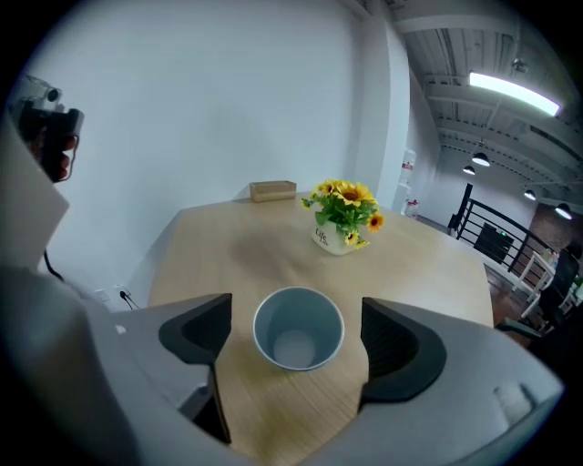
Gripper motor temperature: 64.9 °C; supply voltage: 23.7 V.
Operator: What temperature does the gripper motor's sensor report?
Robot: 64.9 °C
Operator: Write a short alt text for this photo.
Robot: A robot gripper's view of a round grey-blue container between its jaws on a wooden table, with a pot of yellow flowers behind it.
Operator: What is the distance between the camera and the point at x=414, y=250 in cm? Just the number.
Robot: 34.2
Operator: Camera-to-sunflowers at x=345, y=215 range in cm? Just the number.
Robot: 26.2
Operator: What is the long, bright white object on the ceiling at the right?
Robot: A ceiling light
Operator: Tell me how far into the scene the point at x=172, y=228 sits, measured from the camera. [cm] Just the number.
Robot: 39.4
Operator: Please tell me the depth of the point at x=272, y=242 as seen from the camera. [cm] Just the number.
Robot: 35.8
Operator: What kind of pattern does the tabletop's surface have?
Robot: It has a light wood-grain pattern.
